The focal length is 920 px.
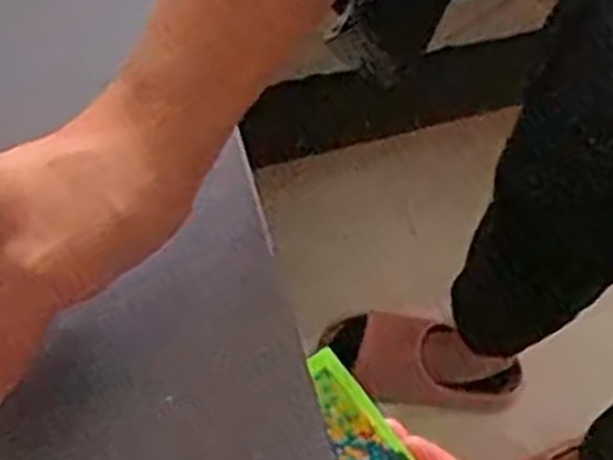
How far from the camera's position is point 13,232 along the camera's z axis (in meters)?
0.276

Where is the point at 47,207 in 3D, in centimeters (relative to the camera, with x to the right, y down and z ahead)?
(-7.9, -0.7, 27.8)

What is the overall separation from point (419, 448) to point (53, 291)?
16.2 cm

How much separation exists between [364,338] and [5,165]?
89.0 cm

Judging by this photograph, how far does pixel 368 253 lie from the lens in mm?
1147

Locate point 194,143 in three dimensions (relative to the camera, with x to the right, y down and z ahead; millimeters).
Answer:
(-37, -28, 305)

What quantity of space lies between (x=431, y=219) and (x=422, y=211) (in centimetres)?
1.6

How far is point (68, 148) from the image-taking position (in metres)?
0.292

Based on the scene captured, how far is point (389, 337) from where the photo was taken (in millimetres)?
1147

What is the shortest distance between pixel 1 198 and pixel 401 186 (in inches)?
35.13

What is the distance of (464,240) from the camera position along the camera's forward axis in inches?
45.90

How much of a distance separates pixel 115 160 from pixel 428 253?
89.9 centimetres

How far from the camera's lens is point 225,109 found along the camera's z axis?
1.016ft

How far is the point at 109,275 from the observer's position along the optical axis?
29.5 centimetres

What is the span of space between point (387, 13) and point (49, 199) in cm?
15.0

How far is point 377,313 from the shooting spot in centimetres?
115.3

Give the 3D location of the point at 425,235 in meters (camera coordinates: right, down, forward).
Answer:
(0.148, 0.008, 1.156)

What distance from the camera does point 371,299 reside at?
115.0cm
